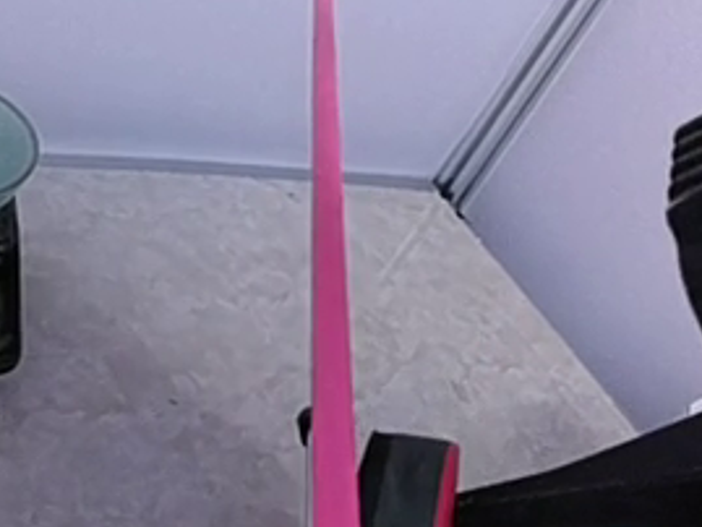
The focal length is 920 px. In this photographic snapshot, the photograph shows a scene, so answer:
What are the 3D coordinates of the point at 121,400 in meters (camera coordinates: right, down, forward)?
(-0.123, 0.072, 0.479)

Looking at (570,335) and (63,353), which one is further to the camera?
(570,335)

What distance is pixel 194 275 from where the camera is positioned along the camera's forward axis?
596mm

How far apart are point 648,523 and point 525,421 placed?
495 millimetres

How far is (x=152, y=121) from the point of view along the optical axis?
685 millimetres

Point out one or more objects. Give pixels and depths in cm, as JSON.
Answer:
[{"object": "board", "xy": [324, 348], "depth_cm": 14.4}]

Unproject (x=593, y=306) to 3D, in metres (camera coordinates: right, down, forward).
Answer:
(0.230, 0.038, 0.857)

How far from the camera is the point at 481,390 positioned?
66.4cm

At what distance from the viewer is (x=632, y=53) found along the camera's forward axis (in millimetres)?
824

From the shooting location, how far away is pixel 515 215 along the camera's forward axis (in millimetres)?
926

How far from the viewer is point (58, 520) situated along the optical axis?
0.398 metres

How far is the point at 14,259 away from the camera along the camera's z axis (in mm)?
484

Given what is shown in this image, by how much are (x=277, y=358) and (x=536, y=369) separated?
0.248m

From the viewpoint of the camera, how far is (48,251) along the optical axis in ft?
1.780

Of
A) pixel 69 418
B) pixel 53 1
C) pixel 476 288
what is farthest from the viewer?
pixel 476 288

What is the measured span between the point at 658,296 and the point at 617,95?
0.630 feet

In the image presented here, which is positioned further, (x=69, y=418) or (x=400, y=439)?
(x=69, y=418)

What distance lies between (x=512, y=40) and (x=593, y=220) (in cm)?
18.6
